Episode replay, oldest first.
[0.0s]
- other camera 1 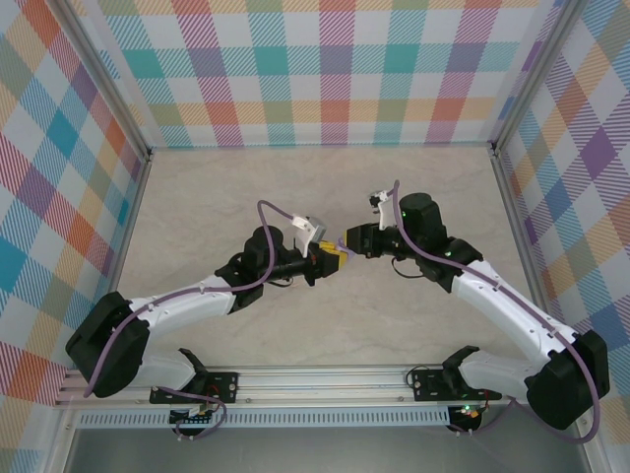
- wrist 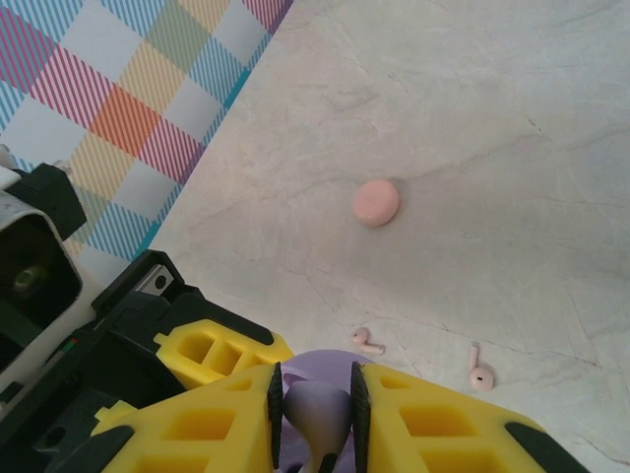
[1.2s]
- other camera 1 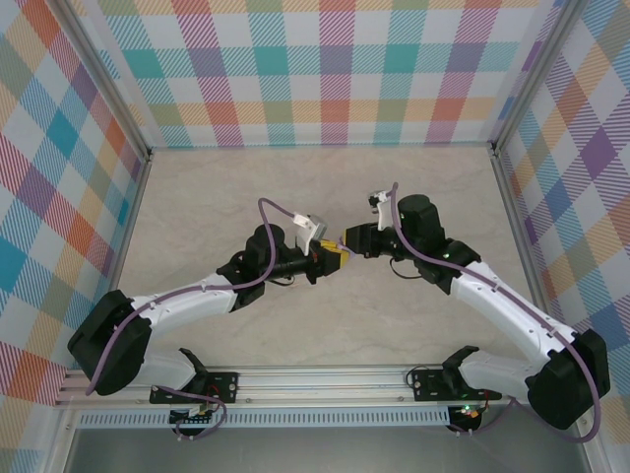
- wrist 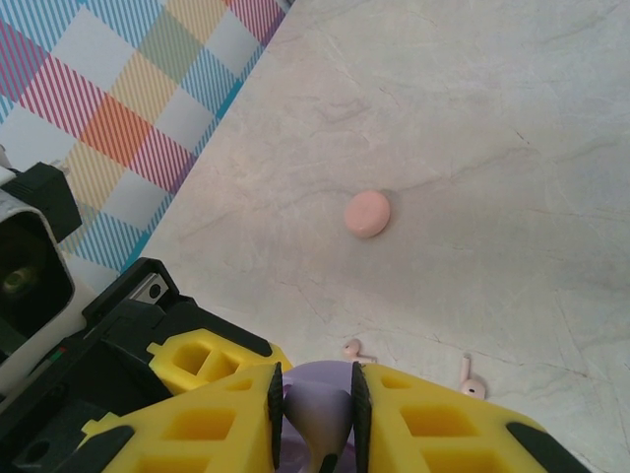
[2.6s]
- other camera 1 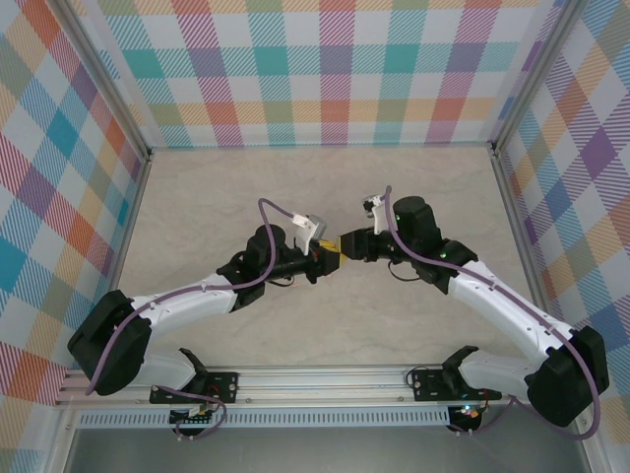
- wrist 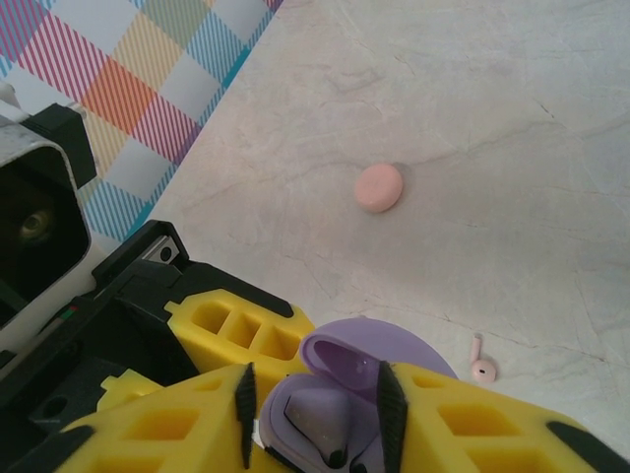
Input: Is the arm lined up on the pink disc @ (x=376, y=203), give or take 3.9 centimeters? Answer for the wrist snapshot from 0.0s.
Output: nope
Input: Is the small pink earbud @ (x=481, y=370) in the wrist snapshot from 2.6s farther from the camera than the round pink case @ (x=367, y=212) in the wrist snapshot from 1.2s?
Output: nope
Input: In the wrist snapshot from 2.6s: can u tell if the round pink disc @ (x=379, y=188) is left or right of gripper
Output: right
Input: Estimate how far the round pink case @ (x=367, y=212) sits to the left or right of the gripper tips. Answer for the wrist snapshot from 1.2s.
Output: right by 5.4 centimeters
